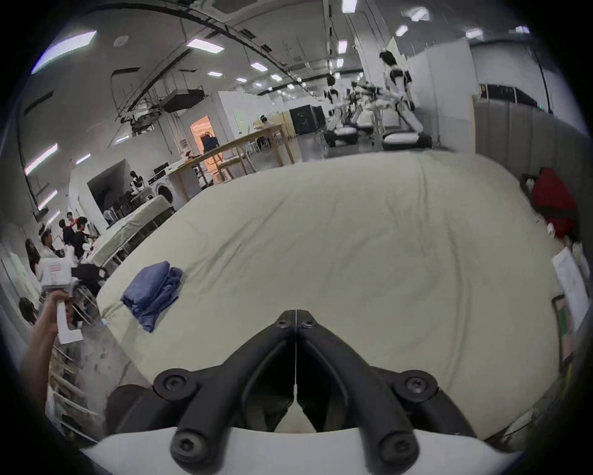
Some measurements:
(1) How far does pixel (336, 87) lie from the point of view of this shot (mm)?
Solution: around 2559 mm
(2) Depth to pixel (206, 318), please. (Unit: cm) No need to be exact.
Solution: around 28 cm
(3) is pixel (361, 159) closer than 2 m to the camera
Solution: yep
